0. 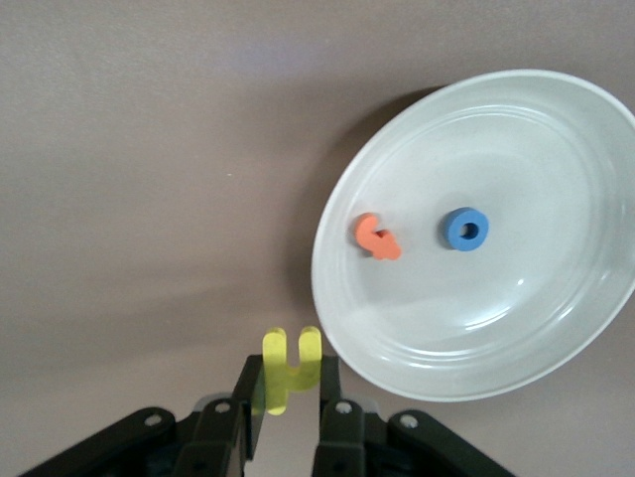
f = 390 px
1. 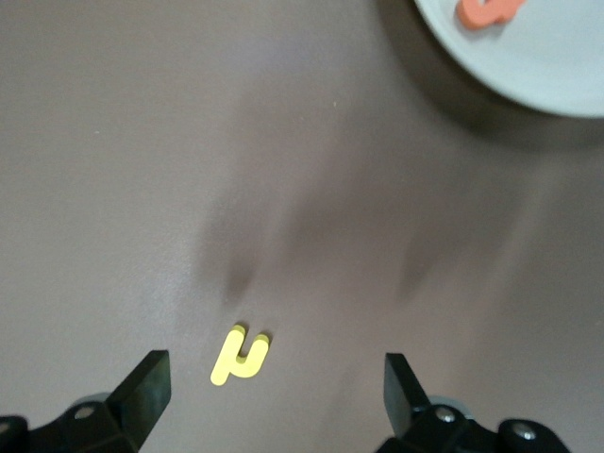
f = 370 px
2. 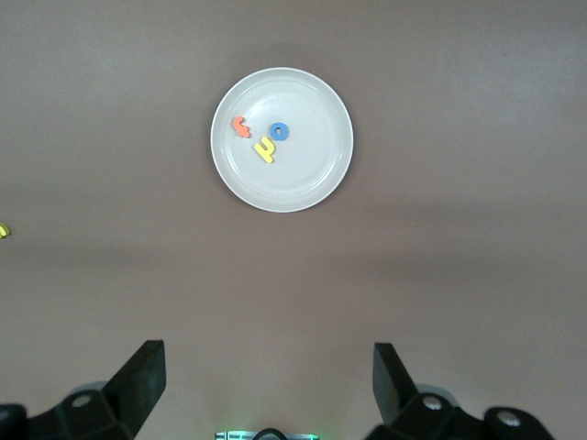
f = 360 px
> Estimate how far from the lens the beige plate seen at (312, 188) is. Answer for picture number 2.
52.4 centimetres
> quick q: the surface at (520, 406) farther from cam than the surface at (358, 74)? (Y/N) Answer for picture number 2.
Y
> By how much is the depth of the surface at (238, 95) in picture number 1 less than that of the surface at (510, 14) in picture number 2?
28.6 centimetres
